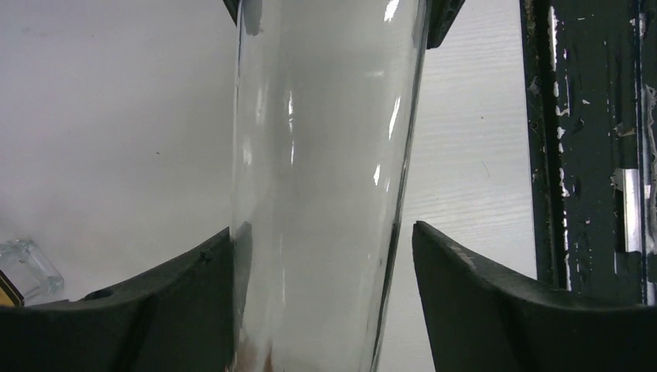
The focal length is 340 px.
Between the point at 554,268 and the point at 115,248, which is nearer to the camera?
the point at 554,268

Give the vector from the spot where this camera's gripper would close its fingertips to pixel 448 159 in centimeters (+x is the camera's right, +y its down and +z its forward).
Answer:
(9.6, -4.1, 12.5)

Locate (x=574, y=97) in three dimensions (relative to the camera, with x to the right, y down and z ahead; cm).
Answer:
(19.0, -7.1, 26.1)

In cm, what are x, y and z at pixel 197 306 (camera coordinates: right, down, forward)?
(-3.7, 3.3, 9.1)

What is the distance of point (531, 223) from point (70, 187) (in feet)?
1.325

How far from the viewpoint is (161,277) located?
0.085 meters

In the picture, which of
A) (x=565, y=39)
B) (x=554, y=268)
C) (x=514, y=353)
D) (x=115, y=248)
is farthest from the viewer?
(x=115, y=248)

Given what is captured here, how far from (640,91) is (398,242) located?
219mm

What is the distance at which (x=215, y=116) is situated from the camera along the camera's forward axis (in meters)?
0.281

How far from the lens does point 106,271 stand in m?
0.308

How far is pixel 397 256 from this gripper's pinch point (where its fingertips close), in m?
0.157

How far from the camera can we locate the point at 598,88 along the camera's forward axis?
0.849 ft

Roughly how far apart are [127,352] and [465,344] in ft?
0.258

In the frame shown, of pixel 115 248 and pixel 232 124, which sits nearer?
pixel 232 124

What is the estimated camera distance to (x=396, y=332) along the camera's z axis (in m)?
0.299

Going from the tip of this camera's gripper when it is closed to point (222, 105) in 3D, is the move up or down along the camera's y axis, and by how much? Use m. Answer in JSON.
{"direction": "up", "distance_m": 0.086}

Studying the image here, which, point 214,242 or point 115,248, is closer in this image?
point 214,242

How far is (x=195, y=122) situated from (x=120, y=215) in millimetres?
111

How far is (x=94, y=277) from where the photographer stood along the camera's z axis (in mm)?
310

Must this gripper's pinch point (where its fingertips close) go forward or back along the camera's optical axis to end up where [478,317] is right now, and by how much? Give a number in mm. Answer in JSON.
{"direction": "back", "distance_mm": 69}

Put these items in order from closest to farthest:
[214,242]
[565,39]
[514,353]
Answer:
[514,353] → [214,242] → [565,39]

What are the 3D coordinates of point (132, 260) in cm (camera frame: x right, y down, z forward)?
(-18.4, 6.8, 30.5)

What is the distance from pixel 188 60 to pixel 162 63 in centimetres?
2.3

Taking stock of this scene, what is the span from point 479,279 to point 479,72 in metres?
0.228

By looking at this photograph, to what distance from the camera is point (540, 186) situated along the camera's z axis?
275 mm

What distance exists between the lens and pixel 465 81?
26.5 centimetres

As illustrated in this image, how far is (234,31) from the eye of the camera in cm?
26.9
